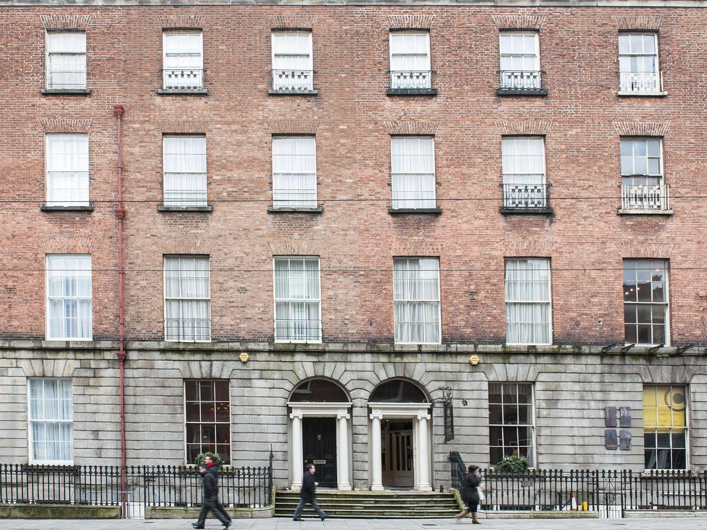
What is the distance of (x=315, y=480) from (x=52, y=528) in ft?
23.2

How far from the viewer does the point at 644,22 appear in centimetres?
3017

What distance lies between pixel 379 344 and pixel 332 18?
31.4 feet

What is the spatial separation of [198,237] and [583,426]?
1211 centimetres

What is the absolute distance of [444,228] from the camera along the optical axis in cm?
2931

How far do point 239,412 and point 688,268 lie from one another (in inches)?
530

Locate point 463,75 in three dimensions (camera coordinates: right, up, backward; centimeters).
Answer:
(322, 552, -2983)

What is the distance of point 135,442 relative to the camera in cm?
2830

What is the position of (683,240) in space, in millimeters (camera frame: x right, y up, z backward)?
(9523, 707, -29543)

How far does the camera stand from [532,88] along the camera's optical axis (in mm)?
29904

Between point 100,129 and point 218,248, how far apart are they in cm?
484

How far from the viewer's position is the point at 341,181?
29.4m

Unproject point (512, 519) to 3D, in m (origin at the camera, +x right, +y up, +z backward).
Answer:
(4.07, -6.54, -26.28)

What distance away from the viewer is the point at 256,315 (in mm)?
29001

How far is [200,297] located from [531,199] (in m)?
9.91

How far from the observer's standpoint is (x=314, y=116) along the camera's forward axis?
2958 centimetres

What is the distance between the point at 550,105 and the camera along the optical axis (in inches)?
1173

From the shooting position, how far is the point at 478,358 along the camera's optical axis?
28.9 meters
